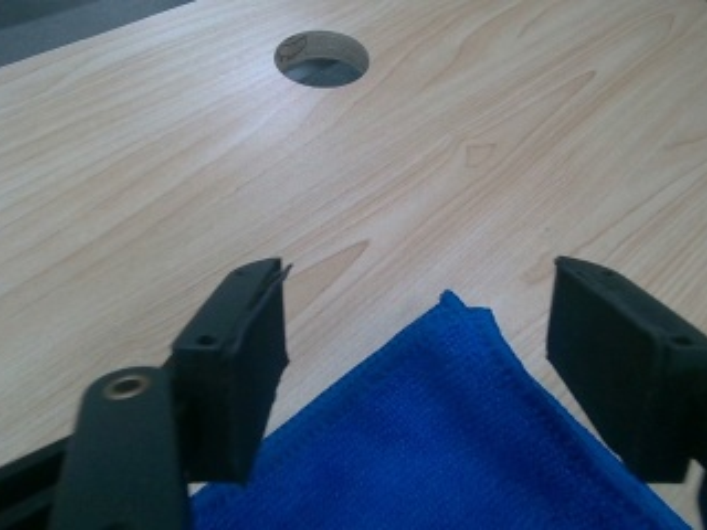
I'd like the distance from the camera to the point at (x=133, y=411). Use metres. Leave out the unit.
0.061
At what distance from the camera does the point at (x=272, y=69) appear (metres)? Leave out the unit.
0.244
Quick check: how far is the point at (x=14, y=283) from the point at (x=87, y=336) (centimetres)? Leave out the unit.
3.6
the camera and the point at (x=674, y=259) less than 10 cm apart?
no
